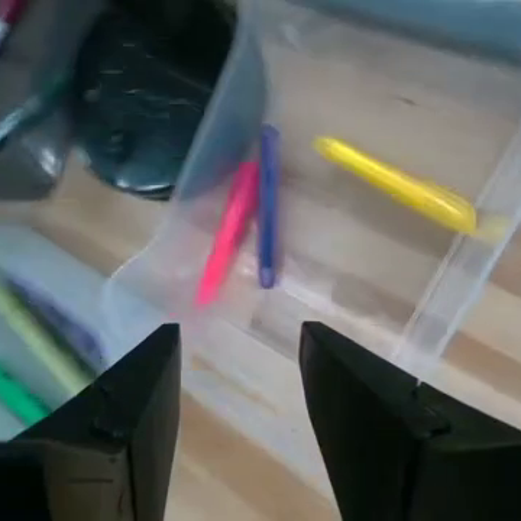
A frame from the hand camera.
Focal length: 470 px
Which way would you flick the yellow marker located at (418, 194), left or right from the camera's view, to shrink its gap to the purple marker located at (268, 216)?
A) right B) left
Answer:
B
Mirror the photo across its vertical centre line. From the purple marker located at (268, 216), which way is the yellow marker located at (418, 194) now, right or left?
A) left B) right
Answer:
A
